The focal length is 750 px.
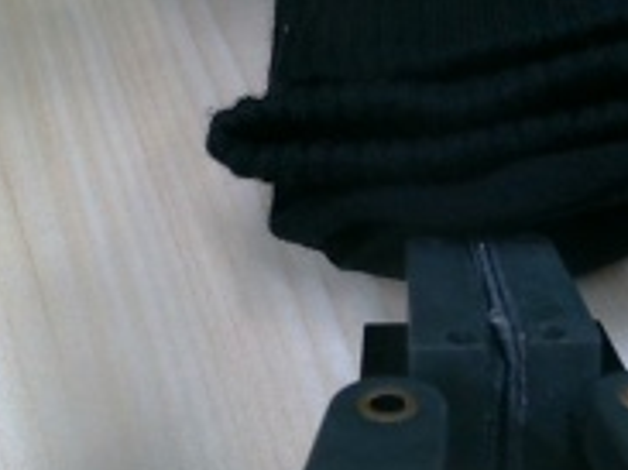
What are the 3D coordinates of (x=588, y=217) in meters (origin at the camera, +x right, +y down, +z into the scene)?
(0.035, -0.002, 0.091)

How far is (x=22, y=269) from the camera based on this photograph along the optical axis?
0.471 ft

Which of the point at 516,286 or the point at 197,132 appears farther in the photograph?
the point at 197,132

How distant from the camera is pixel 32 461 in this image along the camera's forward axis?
0.123 meters

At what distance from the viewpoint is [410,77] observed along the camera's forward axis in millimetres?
107

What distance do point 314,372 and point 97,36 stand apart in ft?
0.318

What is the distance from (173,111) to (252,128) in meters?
0.045

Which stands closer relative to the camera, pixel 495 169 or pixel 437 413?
pixel 437 413

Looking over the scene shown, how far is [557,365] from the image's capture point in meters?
0.070

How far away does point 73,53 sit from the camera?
0.170 m

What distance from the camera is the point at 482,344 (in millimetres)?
72

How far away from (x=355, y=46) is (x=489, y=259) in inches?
1.68

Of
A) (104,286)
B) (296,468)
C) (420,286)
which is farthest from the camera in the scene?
(104,286)

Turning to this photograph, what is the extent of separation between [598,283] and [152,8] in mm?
115

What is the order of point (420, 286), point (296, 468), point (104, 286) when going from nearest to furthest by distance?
point (420, 286)
point (296, 468)
point (104, 286)

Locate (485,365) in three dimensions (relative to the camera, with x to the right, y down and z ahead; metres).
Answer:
(0.017, 0.013, 0.072)

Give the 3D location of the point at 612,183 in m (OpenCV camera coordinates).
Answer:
(0.037, -0.006, 0.087)

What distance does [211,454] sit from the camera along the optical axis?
115 mm

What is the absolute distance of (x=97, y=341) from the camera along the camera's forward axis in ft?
0.430

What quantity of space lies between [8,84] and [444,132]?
10.8cm

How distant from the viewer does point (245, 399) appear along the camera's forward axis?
11.8cm

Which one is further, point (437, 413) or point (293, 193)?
point (293, 193)

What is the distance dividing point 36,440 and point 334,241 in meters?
0.059
